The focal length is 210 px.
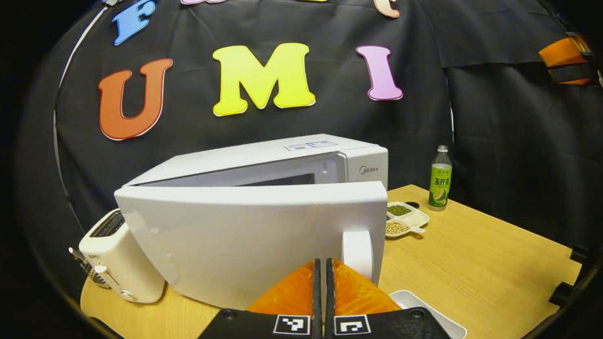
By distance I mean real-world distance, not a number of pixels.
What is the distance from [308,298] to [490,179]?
3.488 feet

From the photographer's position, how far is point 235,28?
54.3 cm

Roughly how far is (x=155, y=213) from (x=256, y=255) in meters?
0.113

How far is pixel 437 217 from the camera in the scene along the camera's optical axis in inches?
17.71

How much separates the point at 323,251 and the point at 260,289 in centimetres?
10.1

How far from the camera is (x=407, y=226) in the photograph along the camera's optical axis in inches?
16.87

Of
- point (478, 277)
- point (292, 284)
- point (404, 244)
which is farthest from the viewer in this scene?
point (404, 244)

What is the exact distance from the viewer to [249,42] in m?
0.576

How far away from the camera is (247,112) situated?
2.044 ft

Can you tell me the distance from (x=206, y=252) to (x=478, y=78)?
1126 mm

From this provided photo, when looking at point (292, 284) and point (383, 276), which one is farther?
point (383, 276)

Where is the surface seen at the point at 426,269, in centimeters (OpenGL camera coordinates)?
(22.8, -21.6, -28.9)

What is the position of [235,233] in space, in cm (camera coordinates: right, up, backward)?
(-5.6, -5.9, -15.6)

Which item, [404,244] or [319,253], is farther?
[404,244]

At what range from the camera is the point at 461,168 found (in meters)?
0.794

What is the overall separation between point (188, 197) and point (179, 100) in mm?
551

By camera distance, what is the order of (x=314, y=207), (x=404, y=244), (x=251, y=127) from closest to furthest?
(x=314, y=207), (x=404, y=244), (x=251, y=127)

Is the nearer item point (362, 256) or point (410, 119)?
point (362, 256)

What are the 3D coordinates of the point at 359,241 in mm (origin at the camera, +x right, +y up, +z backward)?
(39, -58, -132)

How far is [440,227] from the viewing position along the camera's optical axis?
408 millimetres

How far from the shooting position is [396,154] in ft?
2.564

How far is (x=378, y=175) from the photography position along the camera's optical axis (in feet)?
0.949

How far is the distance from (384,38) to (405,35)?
0.115 m
